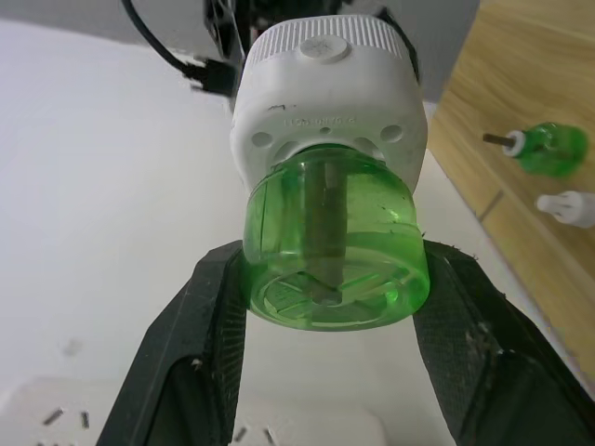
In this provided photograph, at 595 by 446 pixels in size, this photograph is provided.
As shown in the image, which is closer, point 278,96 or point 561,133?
point 278,96

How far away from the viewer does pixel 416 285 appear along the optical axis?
7.7 cm

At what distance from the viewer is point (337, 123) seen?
0.292ft

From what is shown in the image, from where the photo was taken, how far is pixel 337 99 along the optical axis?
86mm

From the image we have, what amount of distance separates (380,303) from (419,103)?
0.052 metres

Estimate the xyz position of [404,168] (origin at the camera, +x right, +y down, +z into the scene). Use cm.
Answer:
(3.1, -1.4, 10.1)

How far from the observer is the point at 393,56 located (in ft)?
0.313

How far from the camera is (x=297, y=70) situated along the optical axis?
91mm

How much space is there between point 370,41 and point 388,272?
6.2cm

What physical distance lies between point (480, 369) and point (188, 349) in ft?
0.161

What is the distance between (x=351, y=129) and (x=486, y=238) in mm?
392

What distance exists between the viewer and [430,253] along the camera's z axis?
8.0 cm

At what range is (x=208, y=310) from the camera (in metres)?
0.065

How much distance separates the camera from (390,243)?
0.240ft

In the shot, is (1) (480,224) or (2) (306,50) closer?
(2) (306,50)

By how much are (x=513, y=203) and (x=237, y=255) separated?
0.380 meters

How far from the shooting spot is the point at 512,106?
391 mm

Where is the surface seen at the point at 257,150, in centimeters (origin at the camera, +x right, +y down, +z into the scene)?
(-0.9, -1.8, 9.6)

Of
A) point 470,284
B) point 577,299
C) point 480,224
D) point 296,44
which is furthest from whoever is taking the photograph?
point 480,224

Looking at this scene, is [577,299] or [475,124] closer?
[577,299]

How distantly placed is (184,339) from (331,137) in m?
0.058

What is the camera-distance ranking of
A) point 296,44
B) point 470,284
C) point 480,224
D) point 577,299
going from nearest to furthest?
point 470,284 < point 296,44 < point 577,299 < point 480,224

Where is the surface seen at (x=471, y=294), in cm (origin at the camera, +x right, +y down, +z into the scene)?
(3.3, 1.4, 6.7)
